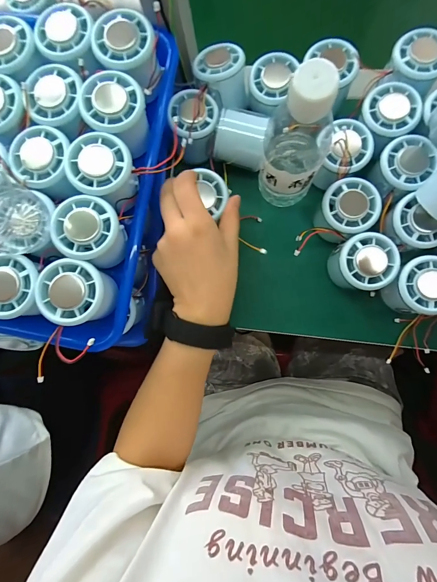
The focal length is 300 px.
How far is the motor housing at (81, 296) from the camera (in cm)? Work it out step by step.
Endpoints: (34, 292), (117, 292)
True span ≈ 7.5 cm
Span in the image = 117 − 34 = 83 px
Depth = focal length × true span ÷ span in the image = 300 × 7.5 ÷ 83 = 27.1 cm
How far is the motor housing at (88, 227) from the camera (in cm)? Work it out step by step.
Endpoints: (50, 233), (126, 234)
True span ≈ 7.1 cm
Span in the image = √((126 − 50)² + (234 − 233)²) = 76 px
Depth = focal length × true span ÷ span in the image = 300 × 7.1 ÷ 76 = 28.0 cm
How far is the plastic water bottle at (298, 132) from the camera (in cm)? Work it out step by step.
Endpoints: (334, 64), (265, 200)
True span ≈ 14.4 cm
Span in the image = √((334 − 265)² + (200 − 64)²) = 153 px
Depth = focal length × true span ÷ span in the image = 300 × 14.4 ÷ 153 = 28.2 cm
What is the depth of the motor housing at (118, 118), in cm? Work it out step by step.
Endpoints: (132, 77), (132, 157)
True span ≈ 7.6 cm
Span in the image = 157 − 77 = 80 px
Depth = focal length × true span ÷ span in the image = 300 × 7.6 ÷ 80 = 28.5 cm
